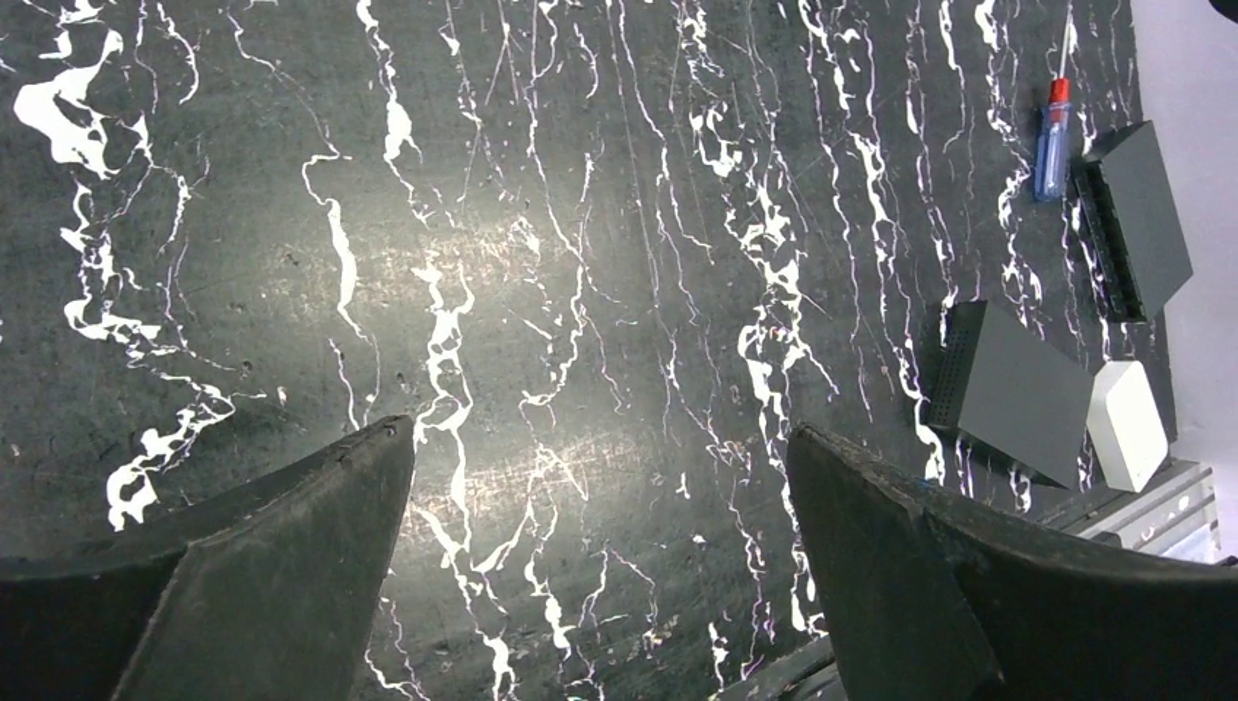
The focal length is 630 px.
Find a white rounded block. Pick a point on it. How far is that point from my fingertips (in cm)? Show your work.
Where the fingertips would meet: pixel (597, 432), depth: about 14.9 cm
White rounded block: pixel (1123, 416), depth: about 55.7 cm
Ahead = object depth - fingertip depth = 55.7 - 14.9 = 40.8 cm
Right of the fingertips: about 46.4 cm
Down from the fingertips: about 3.6 cm
Total distance = sqrt(ahead^2 + right^2 + down^2) = sqrt(40.8^2 + 46.4^2 + 3.6^2) = 61.9 cm
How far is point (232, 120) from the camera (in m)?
0.267
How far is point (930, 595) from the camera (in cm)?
8.4
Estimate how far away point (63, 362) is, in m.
0.241
